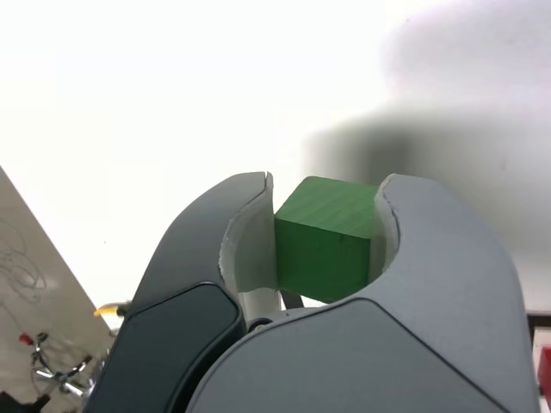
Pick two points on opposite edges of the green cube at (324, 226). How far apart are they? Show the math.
Actual span ≈ 4.8 cm
Opposite edges: (313, 299), (332, 179)
Apparent span = √((332 - 313)² + (299 - 179)²) = 121 px
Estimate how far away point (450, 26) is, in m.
0.18
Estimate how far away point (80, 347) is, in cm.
217.7
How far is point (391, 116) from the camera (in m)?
0.22
